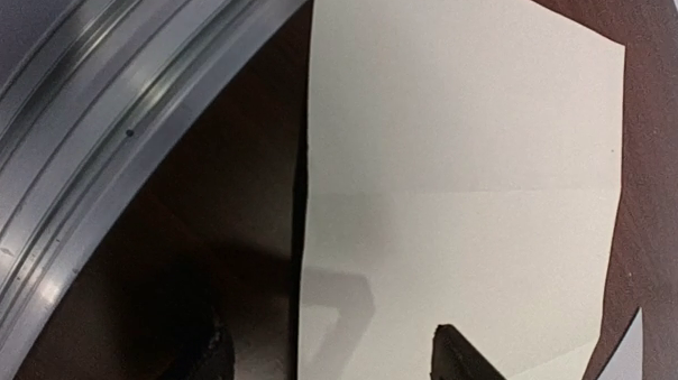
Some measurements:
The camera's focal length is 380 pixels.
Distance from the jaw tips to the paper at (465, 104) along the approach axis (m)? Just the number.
0.062
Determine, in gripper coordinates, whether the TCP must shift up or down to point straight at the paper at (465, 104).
up
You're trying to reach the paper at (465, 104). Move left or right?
right
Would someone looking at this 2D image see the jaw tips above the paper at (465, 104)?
no
